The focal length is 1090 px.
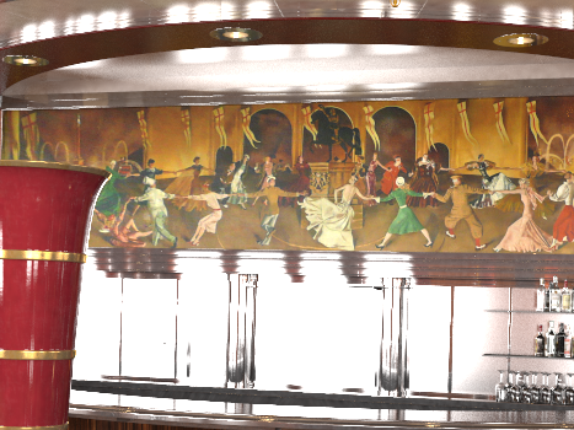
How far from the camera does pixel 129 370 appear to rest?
407 inches

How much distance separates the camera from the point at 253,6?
7.02 m

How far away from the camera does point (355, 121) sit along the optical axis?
32.1 ft

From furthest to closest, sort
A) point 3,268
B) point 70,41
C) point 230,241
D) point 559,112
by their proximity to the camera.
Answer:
point 230,241 → point 559,112 → point 70,41 → point 3,268

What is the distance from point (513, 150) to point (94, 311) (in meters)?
4.19

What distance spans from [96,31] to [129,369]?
12.9 feet

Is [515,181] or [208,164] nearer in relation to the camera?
[515,181]

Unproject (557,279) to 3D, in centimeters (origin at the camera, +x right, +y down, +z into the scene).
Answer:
(226, 55, 923)

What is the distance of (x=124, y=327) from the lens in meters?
10.4

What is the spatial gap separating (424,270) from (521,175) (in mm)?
1142

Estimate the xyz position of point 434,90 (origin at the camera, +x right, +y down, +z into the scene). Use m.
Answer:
(1.26, -1.06, 9.57)

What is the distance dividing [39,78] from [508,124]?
434cm

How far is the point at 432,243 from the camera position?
9524 mm

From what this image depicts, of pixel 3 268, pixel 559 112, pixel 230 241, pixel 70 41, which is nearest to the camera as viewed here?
pixel 3 268

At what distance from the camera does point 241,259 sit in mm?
9905

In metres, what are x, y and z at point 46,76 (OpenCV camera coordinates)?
(-2.27, -1.30, 10.30)

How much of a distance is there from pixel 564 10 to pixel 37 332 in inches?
209

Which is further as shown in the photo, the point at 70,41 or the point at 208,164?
the point at 208,164

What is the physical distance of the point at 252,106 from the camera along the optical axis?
10041mm

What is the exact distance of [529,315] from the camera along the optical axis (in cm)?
947

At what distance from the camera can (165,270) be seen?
33.1 feet

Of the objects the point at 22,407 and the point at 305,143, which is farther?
the point at 305,143

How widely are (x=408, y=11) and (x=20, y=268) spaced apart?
4.99 m
